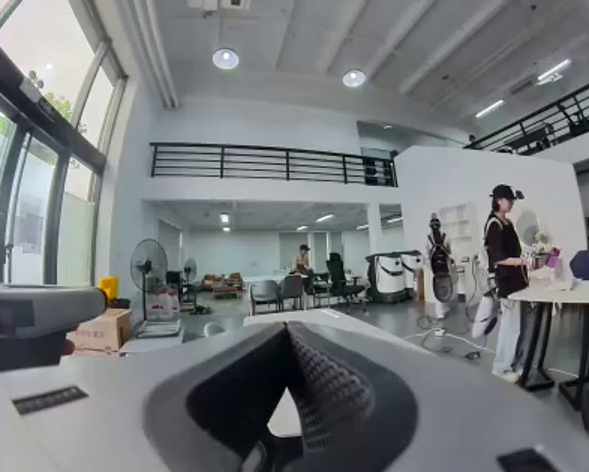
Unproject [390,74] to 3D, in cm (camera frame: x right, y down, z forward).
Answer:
(283.8, -465.0, 526.6)

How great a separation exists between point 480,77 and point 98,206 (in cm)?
970.0

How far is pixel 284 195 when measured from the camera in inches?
189.68

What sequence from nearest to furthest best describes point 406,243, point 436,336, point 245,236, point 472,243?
point 436,336 → point 472,243 → point 406,243 → point 245,236

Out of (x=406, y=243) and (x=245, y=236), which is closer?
(x=406, y=243)

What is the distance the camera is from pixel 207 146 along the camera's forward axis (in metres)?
4.572

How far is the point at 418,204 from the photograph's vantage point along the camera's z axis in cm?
486.9

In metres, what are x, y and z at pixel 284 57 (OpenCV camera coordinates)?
(-0.258, -4.536, 4.695)

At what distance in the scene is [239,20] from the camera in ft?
11.125

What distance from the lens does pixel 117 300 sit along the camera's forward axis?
271.8 cm

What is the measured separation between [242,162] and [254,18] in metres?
3.208

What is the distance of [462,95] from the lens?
5.472 meters

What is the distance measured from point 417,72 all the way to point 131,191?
25.410 feet

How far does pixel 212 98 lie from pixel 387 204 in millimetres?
5228

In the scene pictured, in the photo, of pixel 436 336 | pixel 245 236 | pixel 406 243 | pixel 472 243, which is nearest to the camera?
pixel 436 336

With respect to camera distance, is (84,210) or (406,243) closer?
(84,210)

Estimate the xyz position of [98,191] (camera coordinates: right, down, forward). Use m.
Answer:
(-3.078, -0.635, 2.789)

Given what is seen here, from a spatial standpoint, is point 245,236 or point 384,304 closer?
point 384,304

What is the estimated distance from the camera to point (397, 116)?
6.093 meters

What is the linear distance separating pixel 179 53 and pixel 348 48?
13.803ft

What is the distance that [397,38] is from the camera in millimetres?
3867

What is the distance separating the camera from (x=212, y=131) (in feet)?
15.397

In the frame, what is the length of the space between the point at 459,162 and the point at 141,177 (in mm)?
6394
